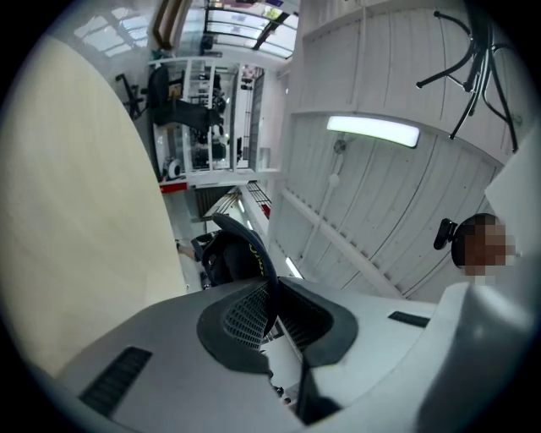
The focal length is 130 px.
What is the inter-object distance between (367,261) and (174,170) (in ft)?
11.10

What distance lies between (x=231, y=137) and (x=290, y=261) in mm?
2940

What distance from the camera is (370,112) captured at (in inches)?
41.24

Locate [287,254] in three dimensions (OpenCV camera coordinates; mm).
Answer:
(501, 1280, 3911)

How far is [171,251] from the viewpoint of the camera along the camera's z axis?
53.4cm

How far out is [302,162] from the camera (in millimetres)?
2719

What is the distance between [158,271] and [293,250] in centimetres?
348.1

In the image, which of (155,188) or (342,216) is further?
(342,216)

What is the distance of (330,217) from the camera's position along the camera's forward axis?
224.0cm

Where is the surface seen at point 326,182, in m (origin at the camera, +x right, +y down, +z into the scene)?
(1.004, -0.591, 2.208)

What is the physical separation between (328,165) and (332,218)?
0.97 m

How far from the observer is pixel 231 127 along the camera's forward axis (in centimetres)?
204.5

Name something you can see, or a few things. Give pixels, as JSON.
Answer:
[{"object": "cap", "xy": [246, 246]}]

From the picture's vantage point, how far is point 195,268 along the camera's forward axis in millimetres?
3646

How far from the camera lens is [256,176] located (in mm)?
2883

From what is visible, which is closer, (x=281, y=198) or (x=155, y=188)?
(x=155, y=188)

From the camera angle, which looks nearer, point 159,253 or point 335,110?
point 159,253

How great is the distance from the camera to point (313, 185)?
2543 mm
